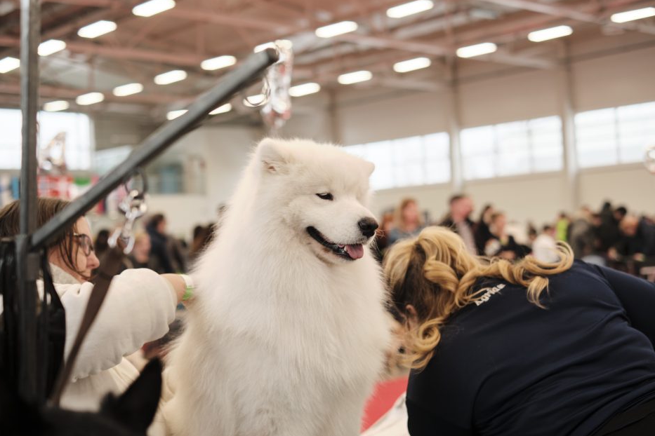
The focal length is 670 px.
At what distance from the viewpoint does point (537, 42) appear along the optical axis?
2062 centimetres

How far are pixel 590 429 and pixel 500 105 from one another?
67.3ft

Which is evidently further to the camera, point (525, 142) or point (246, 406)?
point (525, 142)

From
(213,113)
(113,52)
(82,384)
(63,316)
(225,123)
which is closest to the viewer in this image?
(213,113)

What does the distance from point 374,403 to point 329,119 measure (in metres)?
22.2

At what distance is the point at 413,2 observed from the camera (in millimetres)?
14137

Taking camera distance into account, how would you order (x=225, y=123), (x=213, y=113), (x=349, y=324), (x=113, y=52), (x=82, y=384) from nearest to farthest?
(x=213, y=113) < (x=82, y=384) < (x=349, y=324) < (x=113, y=52) < (x=225, y=123)

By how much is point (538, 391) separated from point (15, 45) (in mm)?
16513

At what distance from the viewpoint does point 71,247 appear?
2100 mm

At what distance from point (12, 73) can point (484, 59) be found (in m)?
13.7

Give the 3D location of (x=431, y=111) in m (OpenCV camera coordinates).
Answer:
(3.58, -3.69, 23.09)

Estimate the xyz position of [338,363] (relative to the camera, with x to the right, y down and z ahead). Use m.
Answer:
(0.03, 0.44, 2.03)

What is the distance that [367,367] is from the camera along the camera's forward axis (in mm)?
2110

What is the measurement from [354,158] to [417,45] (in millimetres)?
15861

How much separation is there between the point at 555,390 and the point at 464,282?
0.49 m

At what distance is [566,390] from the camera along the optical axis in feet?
7.21

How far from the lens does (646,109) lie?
18.7 meters

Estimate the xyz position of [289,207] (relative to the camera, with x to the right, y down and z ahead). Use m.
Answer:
(-0.12, -0.04, 2.16)

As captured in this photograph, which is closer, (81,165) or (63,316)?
(63,316)

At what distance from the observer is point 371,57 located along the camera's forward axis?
69.6 feet

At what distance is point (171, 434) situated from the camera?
2.23m

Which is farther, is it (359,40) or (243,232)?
(359,40)

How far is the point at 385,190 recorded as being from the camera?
2462cm
